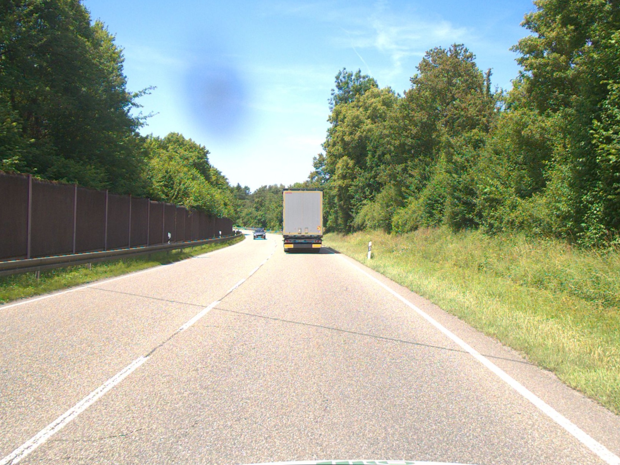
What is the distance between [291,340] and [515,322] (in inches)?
134

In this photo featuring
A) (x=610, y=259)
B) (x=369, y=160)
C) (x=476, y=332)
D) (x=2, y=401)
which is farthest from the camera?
(x=369, y=160)

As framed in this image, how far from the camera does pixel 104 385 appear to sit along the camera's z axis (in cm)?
628

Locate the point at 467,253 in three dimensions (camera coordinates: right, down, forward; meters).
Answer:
(6.62, 0.84, 26.05)

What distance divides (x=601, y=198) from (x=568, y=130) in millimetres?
2731

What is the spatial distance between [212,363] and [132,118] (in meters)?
29.7

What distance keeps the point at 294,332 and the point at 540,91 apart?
1736cm

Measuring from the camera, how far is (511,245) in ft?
75.9

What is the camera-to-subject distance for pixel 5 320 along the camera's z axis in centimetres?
1107

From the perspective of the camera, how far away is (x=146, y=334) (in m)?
9.27

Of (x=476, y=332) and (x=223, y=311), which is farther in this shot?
(x=223, y=311)

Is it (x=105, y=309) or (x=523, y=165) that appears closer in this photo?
(x=105, y=309)

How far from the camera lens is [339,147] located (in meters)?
76.5

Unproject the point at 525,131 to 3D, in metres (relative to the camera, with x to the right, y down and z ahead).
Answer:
(7.42, -3.32, 21.30)

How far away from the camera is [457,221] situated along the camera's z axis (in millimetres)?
33212

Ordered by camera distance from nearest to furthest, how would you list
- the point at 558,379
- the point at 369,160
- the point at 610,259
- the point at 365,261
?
1. the point at 558,379
2. the point at 610,259
3. the point at 365,261
4. the point at 369,160

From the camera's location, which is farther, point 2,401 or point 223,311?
point 223,311

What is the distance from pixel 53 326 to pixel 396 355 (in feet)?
18.7

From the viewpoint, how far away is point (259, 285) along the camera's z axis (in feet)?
57.4

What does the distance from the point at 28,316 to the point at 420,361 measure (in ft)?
24.7

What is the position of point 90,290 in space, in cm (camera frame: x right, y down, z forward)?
(-565, 143, 1634)

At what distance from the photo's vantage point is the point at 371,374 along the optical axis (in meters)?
6.64

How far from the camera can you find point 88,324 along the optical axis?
1038cm
